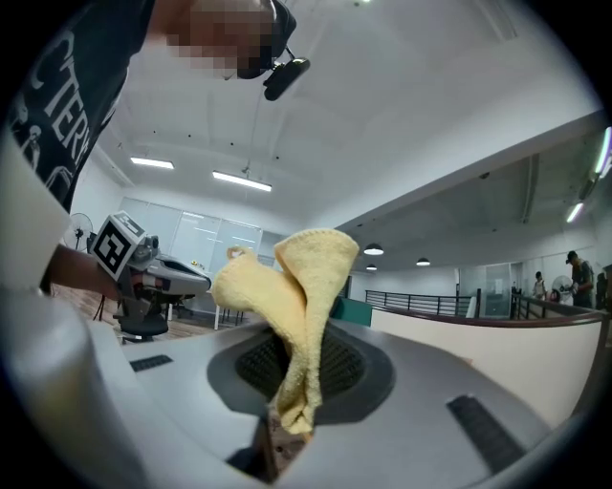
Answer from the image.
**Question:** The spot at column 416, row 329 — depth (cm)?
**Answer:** 85.3

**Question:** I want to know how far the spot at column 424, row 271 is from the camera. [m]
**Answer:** 5.190

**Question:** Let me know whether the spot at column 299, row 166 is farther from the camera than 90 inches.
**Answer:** yep

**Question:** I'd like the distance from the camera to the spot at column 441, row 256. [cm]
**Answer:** 457.4

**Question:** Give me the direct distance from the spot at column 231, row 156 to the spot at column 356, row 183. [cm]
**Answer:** 280.4

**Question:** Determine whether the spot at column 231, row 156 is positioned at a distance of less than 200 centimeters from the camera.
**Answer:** nope

